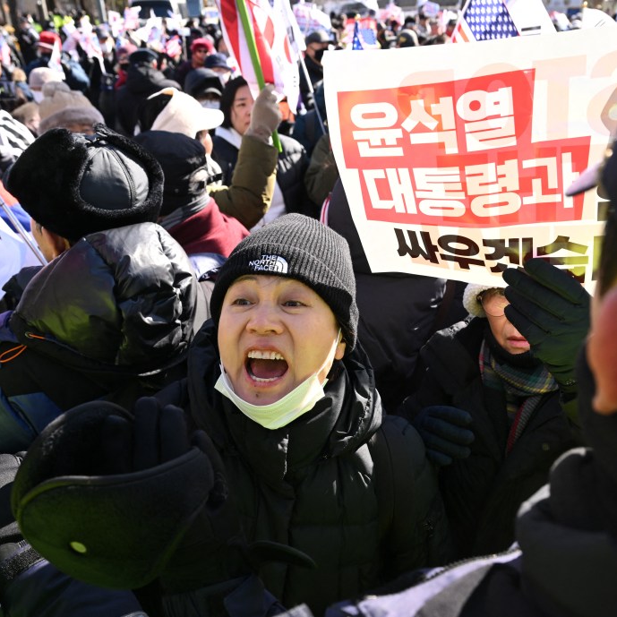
<question>Not the length, the width: how wide is the gray knit hat at (x=297, y=262)? No need to be exact.</question>
<answer>~0.2 m.</answer>
<question>0.1 m: is the black winter hat at (x=86, y=183) wider than that? (Y/N)</question>
<answer>Y.</answer>
<question>What's the camera depth reading for the person wearing face mask at (x=307, y=418)? No need to be exact.</question>
<answer>~1.6 m.</answer>
<question>Compute the norm of the vector from the gray knit hat at (x=297, y=262) to the protest placard at (x=481, y=148). No need to be exact.</question>
<answer>~0.4 m.</answer>
<question>Say which is more distant from the camera: the black winter hat at (x=86, y=183) or the protest placard.</question>
<answer>The black winter hat.</answer>
